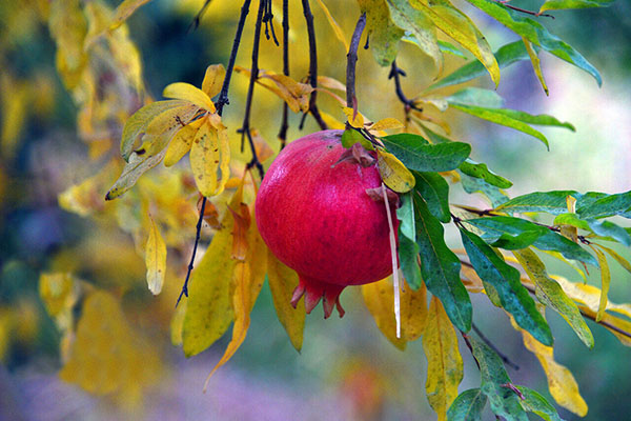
Compare the depth of the yellowing leaf seen at (209,294) and the green leaf seen at (441,266); which is closer to the camera? The green leaf.
Can you estimate how wide the pomegranate actually is? Use inches. 2.6 inches.
The pomegranate calyx length? Use inches. 1.0 inches.
Before I do anything, I need to know how wide the hanging stem seen at (352,62) is. Use inches. 0.2 inches.
